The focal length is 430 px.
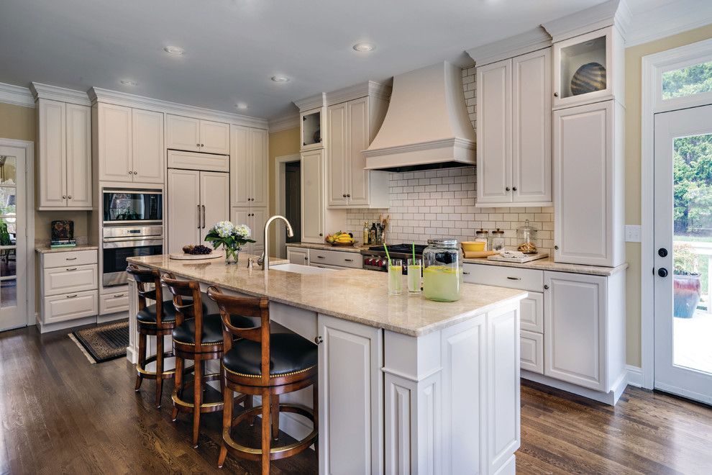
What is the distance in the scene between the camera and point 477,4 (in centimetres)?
302

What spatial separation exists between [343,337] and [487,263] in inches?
80.5

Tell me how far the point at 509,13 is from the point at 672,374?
287cm

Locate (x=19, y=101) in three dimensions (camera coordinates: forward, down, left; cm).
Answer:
(488, -153, 380)

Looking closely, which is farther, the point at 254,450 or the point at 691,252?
the point at 691,252

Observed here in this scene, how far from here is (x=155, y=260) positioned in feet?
12.3

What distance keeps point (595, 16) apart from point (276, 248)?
15.9ft

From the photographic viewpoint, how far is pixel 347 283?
97.9 inches

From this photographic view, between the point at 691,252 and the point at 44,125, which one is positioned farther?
the point at 44,125

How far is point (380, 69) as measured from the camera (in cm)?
437

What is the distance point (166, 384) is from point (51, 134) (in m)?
3.38

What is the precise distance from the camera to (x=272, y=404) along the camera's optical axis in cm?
249

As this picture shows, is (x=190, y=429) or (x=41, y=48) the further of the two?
(x=41, y=48)

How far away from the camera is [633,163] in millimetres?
3250

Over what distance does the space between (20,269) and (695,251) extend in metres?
6.55

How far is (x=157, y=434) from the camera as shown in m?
2.59

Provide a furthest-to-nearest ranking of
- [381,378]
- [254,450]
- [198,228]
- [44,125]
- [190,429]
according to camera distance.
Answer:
[198,228] > [44,125] > [190,429] > [254,450] > [381,378]

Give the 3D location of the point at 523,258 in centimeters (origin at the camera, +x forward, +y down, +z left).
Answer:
(343, 17, -132)

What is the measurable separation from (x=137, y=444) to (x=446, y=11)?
11.3 feet

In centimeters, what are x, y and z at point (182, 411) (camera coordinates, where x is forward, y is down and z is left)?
(266, 107, 107)

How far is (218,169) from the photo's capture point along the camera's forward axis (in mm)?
6043

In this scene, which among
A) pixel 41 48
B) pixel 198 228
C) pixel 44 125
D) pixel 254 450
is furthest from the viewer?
pixel 198 228

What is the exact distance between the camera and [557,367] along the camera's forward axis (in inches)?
127
